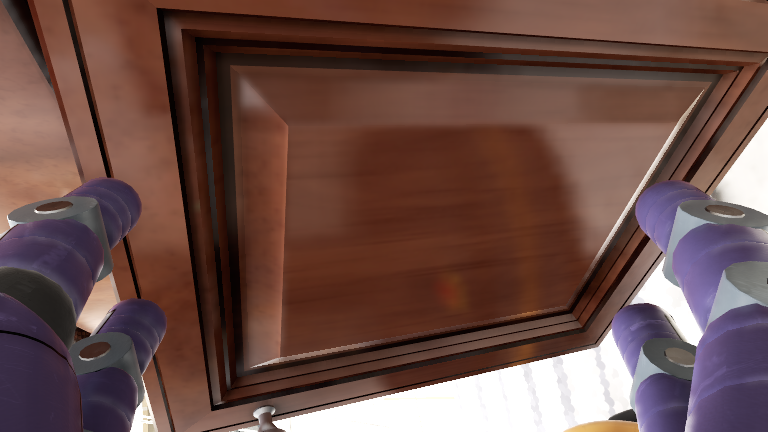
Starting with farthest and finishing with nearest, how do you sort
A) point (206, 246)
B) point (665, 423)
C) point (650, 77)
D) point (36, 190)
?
point (36, 190)
point (650, 77)
point (206, 246)
point (665, 423)

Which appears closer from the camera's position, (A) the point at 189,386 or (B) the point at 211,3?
(B) the point at 211,3

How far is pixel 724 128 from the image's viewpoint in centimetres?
34.5

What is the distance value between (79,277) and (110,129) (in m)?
0.128

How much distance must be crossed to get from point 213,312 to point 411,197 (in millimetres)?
149

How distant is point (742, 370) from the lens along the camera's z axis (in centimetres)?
6.0

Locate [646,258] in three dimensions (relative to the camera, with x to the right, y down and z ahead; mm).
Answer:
(249, 40, 433)

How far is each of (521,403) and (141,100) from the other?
0.905m

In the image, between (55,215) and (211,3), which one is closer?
(55,215)

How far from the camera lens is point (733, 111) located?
337mm

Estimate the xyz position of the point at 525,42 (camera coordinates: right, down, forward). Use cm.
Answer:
(7.6, -9.3, 24.3)

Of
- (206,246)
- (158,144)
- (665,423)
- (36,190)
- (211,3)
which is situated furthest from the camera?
(36,190)

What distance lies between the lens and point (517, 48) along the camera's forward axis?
24.3 cm

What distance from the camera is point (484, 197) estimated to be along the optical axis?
0.309m

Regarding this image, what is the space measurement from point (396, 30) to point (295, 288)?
0.176 meters

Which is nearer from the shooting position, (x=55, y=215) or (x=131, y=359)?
(x=55, y=215)

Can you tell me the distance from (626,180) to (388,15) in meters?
0.239

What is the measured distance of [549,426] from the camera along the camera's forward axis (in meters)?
0.828

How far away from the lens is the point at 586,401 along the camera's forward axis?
2.417ft

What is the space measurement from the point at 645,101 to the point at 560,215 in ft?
0.317

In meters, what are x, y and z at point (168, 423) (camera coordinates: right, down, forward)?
(-0.167, 0.161, 0.354)

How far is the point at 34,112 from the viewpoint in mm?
250

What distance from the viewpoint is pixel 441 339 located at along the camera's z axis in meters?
0.429
